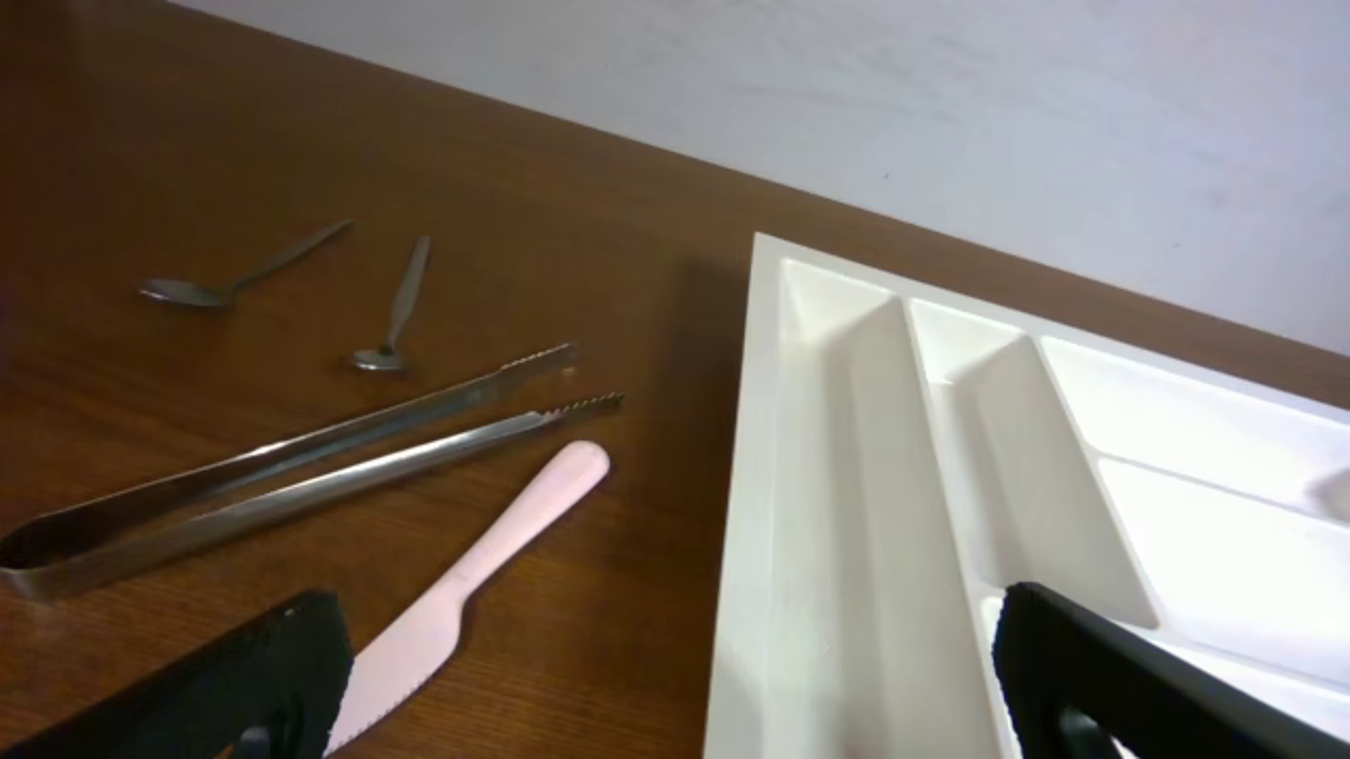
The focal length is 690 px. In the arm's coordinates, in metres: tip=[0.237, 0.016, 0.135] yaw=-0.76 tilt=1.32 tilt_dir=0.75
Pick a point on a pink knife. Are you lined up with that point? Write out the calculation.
Pink knife: pixel (406, 654)
Going straight down, the gripper lands: below the image
Offset right in the image ≈ -0.053 m
Offset up in the image ≈ 0.060 m
Image right, in the arm's axes = (cos(yaw), sin(yaw)) = (cos(-0.76), sin(-0.76)) = (0.725, -0.689)
Image up, in the arm's axes = (-sin(yaw), cos(yaw)) = (0.689, 0.725)
Move = offset right × image right + offset up × image up = -0.053 × (0.725, -0.689) + 0.060 × (0.689, 0.725) = (0.003, 0.080) m
New position = tip + move = (0.237, 0.016) + (0.003, 0.080) = (0.240, 0.096) m
Distance to move = √(0.003² + 0.080²) = 0.080 m
Lined up (within 0.02 m)? 0.080 ≥ 0.02, so no
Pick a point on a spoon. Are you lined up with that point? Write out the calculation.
Spoon: pixel (171, 292)
Going straight down, the gripper lands: below the image
Offset right in the image ≈ -0.208 m
Offset up in the image ≈ 0.217 m
Image right, in the arm's axes = (cos(yaw), sin(yaw)) = (cos(-0.76), sin(-0.76)) = (0.725, -0.689)
Image up, in the arm's axes = (-sin(yaw), cos(yaw)) = (0.689, 0.725)
Move = offset right × image right + offset up × image up = -0.208 × (0.725, -0.689) + 0.217 × (0.689, 0.725) = (-0.001, 0.301) m
New position = tip + move = (0.237, 0.016) + (-0.001, 0.301) = (0.236, 0.317) m
Distance to move = √((-0.001)² + 0.301²) = 0.301 m
Lined up (within 0.02 m)? 0.301 ≥ 0.02, so no
